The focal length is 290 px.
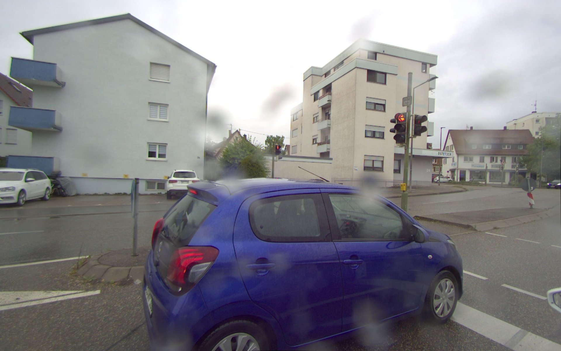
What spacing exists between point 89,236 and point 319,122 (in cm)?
2601

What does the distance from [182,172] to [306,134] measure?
86.9 ft

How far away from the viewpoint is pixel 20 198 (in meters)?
11.7

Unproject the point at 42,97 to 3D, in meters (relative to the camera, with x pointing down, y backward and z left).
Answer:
(-4.67, -17.51, 14.62)

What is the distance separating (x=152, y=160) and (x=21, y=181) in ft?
26.9

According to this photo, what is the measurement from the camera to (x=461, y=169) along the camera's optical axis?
67.9 m

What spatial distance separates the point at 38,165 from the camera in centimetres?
1657

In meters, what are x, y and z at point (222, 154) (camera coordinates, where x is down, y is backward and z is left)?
(-1.41, -18.51, 3.86)

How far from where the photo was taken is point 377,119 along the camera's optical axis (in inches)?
1185

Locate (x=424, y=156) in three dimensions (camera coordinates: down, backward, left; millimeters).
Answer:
(-2441, -34607, -17022)

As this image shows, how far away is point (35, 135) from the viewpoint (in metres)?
17.4

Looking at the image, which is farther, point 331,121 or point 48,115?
point 331,121

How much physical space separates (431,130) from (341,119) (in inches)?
485

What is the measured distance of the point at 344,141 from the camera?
30.7 m

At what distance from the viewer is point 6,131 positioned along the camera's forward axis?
29626mm

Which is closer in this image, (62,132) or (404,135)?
(404,135)

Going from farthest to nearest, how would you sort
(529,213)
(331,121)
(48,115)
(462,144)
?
1. (462,144)
2. (331,121)
3. (48,115)
4. (529,213)

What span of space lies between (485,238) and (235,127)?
6012 centimetres

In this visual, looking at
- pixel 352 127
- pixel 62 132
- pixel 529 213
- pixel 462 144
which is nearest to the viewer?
pixel 529 213

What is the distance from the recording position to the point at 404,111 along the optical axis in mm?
7886

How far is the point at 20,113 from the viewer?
16.2 meters

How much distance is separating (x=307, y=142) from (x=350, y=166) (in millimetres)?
11395

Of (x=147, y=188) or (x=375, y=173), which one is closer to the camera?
(x=147, y=188)
